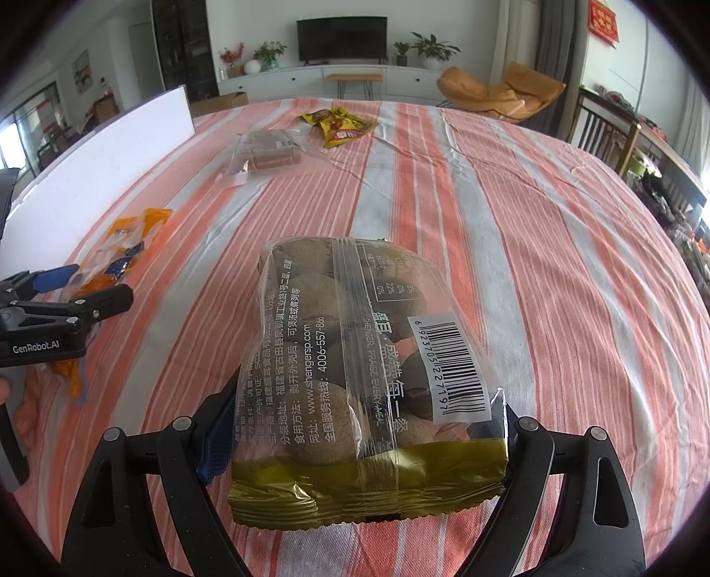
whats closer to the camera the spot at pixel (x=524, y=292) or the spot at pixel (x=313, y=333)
the spot at pixel (x=313, y=333)
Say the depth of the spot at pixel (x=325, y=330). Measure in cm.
8.2 cm
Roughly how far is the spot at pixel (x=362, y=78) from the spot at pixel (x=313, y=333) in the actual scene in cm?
248.7 cm
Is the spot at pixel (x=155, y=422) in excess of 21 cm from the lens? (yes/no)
no
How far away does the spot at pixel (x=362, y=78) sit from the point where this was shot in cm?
177.1 cm
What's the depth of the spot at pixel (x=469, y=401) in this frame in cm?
6.6 cm
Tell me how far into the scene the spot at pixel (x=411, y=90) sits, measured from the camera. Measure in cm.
187.7 cm
